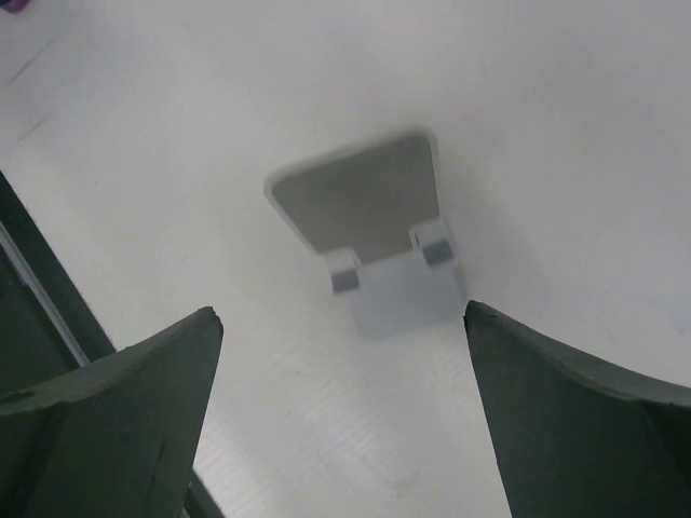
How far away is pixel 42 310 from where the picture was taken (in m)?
0.30

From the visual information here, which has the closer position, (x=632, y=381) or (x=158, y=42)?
(x=632, y=381)

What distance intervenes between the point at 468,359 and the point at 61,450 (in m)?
0.22

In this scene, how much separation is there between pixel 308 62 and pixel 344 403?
0.22 metres

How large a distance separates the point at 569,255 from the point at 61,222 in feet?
1.12

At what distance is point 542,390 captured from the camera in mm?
92

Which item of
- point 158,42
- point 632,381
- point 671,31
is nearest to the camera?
point 632,381

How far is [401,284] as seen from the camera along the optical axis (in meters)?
0.26

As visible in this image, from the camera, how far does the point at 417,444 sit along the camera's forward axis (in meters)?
0.26

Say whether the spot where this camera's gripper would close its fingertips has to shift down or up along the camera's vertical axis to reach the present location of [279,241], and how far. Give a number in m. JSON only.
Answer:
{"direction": "up", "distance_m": 0.033}

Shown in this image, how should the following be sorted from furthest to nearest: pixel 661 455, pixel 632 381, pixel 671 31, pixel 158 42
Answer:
pixel 158 42 → pixel 671 31 → pixel 632 381 → pixel 661 455

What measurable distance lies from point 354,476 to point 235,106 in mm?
252

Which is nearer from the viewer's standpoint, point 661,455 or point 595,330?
point 661,455

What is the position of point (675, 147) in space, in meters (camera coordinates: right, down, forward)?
(0.186, -0.067, 0.237)

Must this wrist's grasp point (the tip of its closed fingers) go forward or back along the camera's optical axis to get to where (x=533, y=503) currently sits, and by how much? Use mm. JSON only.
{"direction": "back", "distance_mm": 52}

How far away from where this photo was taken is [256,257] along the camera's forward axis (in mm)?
276

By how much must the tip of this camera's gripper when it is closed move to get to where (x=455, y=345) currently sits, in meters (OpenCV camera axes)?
(0.067, 0.032, 0.107)

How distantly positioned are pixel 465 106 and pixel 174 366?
22.4cm

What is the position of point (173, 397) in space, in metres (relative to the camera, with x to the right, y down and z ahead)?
(-0.045, 0.034, 0.109)

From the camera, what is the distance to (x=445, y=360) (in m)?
0.26

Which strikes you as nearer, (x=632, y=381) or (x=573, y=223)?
(x=632, y=381)

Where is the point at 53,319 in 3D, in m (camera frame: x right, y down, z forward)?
(-0.212, 0.040, 0.302)

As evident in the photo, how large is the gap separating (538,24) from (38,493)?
0.996 ft

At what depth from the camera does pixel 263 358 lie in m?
0.28

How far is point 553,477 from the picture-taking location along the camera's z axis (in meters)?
0.09

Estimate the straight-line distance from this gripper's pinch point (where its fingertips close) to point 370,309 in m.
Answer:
0.12

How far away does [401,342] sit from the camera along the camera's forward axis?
0.26 metres
